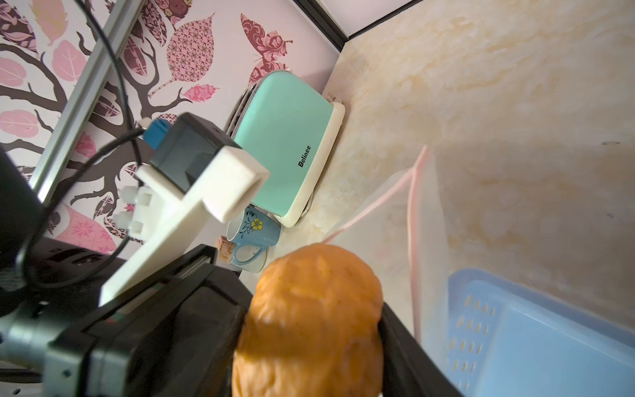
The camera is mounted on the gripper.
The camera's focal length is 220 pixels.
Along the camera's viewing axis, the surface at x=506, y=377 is 17.7 centimeters out.
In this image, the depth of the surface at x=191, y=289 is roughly 11.8 centimeters.
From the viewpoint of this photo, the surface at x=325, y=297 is 7.3 centimeters away.
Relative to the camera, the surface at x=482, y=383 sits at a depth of 18.6 centimeters.
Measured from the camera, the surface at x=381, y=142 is 38.6 centimeters away.
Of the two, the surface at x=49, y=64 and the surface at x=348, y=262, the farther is the surface at x=49, y=64.
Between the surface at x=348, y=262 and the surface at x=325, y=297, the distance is 1.6 centimeters.
